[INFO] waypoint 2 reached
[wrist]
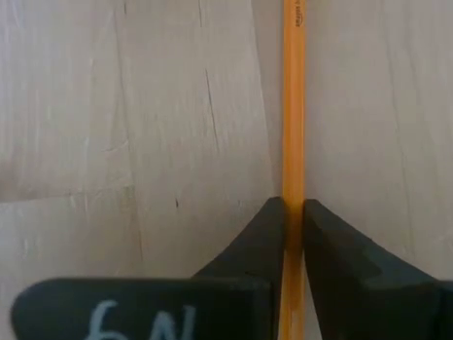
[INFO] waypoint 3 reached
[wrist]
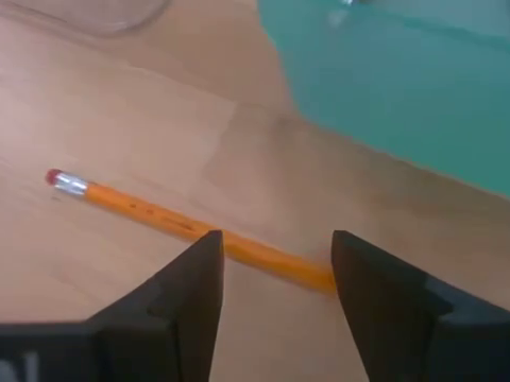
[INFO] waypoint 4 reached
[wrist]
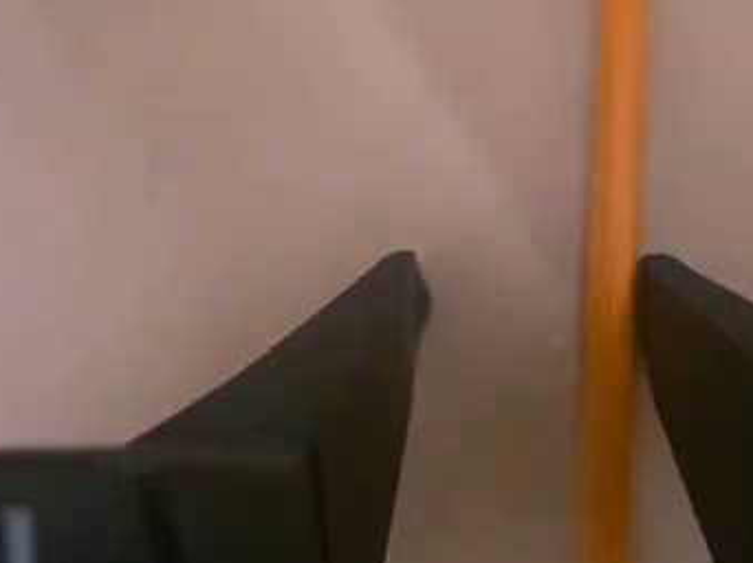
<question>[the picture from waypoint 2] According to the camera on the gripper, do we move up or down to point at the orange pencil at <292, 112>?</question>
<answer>up</answer>
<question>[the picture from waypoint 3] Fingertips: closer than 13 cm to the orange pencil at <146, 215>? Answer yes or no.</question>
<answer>yes</answer>
